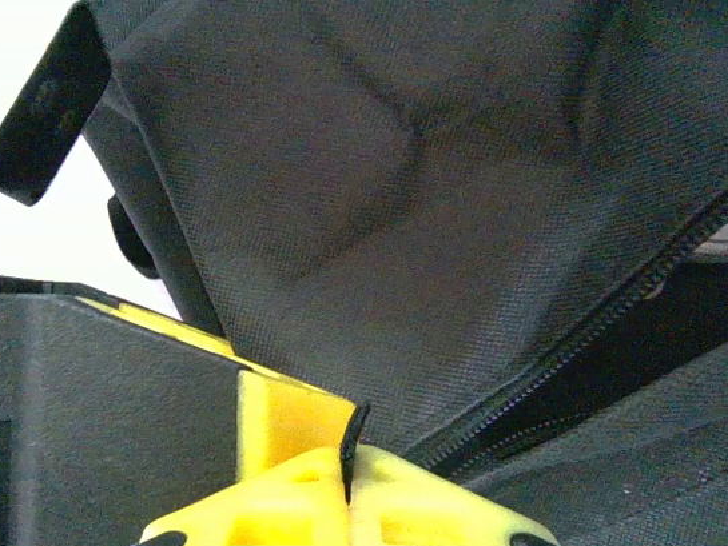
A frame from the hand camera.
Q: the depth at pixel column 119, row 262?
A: 26.0 cm
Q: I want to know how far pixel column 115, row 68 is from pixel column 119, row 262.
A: 12.4 cm
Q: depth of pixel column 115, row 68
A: 16.2 cm
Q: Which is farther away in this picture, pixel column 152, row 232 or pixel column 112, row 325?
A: pixel column 152, row 232
